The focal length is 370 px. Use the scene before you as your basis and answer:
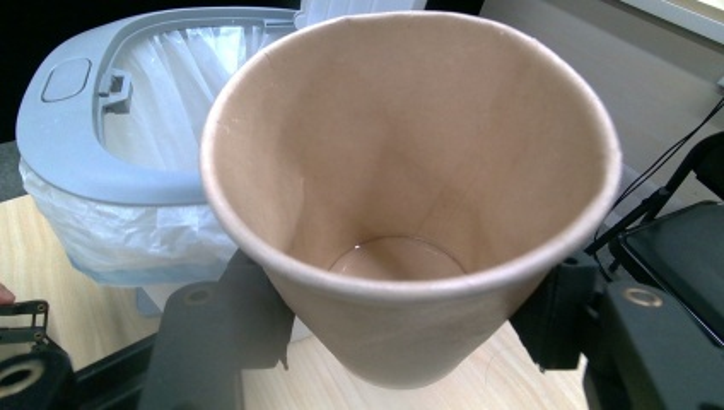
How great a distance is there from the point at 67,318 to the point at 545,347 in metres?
0.439

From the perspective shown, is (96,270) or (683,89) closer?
(96,270)

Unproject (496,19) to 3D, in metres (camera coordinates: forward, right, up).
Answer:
(1.577, 0.581, 0.797)

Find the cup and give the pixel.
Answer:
[410,197]

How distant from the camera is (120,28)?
23.8 centimetres

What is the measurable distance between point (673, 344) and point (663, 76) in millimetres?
1493

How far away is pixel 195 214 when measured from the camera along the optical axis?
0.551ft

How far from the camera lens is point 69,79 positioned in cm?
19.9

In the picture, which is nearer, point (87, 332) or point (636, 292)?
point (636, 292)

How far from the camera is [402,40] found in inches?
3.44

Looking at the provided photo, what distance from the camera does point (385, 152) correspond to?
116 millimetres

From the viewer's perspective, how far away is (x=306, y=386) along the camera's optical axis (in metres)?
0.344

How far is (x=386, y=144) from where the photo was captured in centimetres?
11.3

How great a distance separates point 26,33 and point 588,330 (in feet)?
4.634

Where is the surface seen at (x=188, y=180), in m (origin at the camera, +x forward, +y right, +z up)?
(0.166, -0.077, 0.012)

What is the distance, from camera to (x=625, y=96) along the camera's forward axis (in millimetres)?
1274

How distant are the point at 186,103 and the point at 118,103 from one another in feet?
0.278

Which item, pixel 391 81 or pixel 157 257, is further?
pixel 157 257
